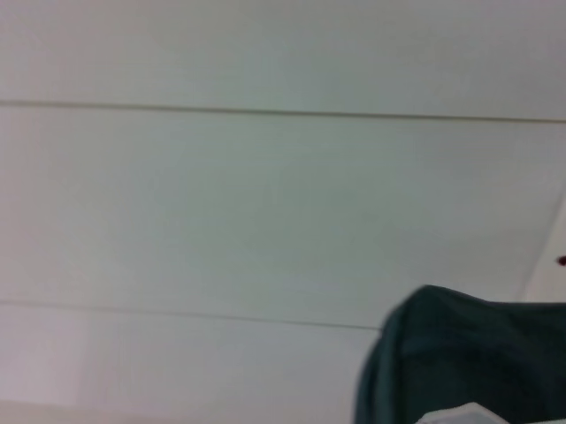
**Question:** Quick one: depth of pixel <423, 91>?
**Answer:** 46.7cm

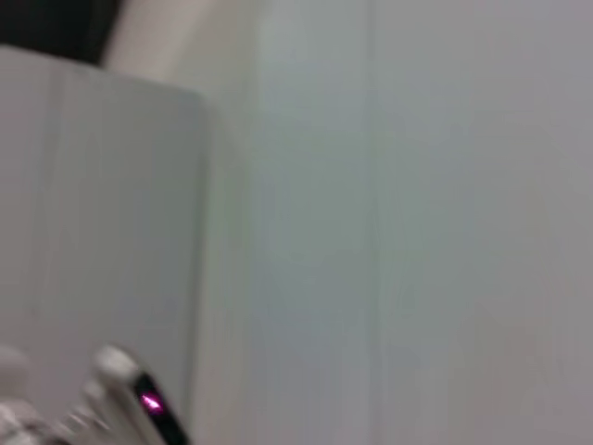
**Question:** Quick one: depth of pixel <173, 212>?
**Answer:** 119.6cm

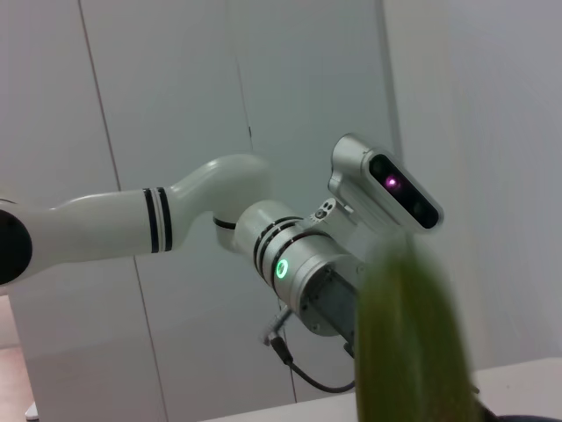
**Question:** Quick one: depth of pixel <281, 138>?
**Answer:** 137.9cm

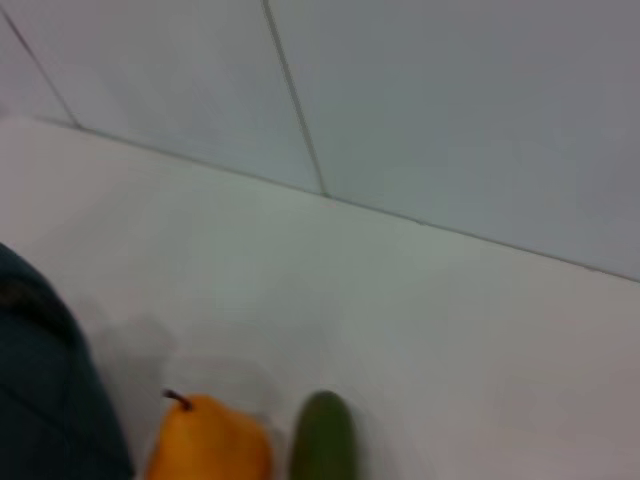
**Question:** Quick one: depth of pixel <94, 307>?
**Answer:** 50.9cm

